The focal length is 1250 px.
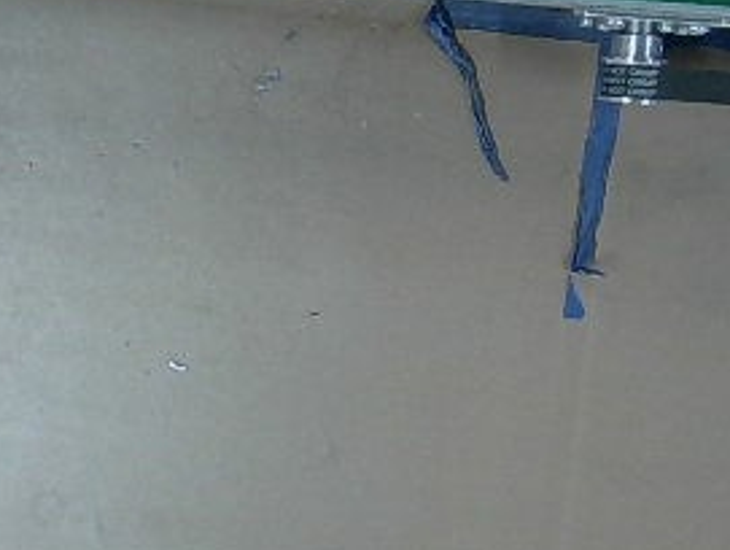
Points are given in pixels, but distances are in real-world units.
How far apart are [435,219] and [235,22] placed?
0.320 ft

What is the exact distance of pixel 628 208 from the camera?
1.435ft

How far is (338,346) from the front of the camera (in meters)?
0.45

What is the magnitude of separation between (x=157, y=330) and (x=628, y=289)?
0.555 ft

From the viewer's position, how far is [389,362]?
0.45 metres

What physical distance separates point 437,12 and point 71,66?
0.424 ft

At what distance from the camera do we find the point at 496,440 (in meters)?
0.45

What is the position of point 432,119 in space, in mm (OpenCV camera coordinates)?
(24, -54, 436)

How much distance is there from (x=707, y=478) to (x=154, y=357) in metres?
0.20

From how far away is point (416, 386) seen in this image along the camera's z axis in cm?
45.1

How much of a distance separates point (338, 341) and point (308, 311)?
0.59 inches

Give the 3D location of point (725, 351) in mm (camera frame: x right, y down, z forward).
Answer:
(128, 27, 443)

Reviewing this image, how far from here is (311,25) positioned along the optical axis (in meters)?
0.43

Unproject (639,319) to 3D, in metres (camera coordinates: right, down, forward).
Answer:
(0.098, 0.016, 0.443)

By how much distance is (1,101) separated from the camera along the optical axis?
1.455 feet

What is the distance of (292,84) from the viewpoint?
0.44 meters

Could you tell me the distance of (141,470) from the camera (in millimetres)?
461

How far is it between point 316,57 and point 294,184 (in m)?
0.04
